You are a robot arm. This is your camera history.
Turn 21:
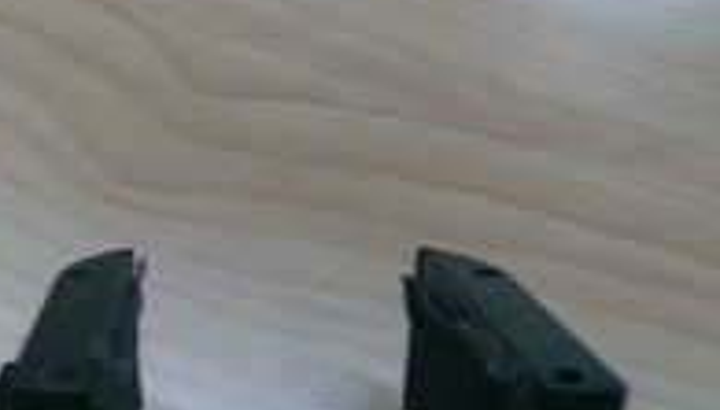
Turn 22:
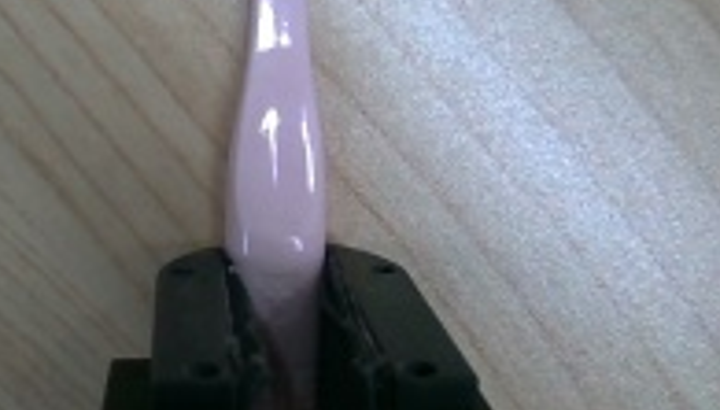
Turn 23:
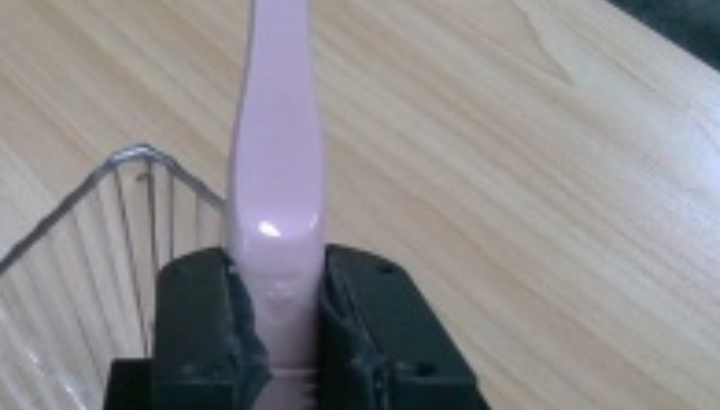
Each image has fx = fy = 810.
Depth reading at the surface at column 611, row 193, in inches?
11.9
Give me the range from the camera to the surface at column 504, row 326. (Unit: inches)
10.6
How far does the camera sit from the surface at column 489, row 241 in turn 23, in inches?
11.2
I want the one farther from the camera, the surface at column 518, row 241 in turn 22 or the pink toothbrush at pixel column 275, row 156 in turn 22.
surface at column 518, row 241 in turn 22
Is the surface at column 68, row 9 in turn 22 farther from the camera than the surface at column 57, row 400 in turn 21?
Yep
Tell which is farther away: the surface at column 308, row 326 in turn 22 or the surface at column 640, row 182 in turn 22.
surface at column 640, row 182 in turn 22
